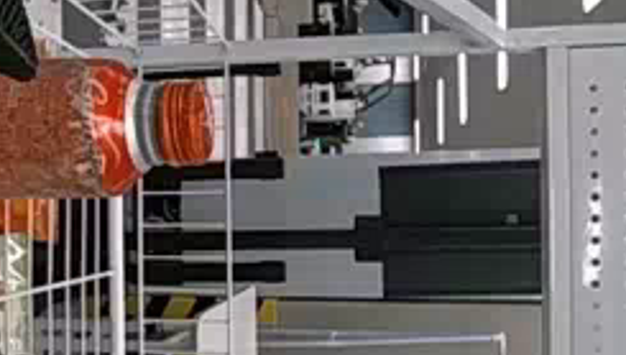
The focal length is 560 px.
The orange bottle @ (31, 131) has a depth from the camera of 22.4 cm.
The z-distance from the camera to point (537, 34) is 44.1 cm.
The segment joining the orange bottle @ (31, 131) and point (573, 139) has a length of 37.5 cm.
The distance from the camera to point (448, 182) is 138.9 cm.
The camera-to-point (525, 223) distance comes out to 135.5 cm.
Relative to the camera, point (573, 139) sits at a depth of 43.4 cm.
